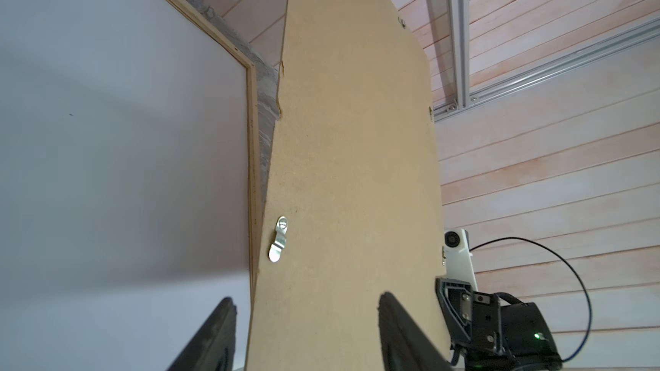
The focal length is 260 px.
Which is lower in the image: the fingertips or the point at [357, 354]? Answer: the point at [357, 354]
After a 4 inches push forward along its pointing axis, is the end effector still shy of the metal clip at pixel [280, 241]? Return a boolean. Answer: false
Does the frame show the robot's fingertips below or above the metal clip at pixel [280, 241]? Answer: below
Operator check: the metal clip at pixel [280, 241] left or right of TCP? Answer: left
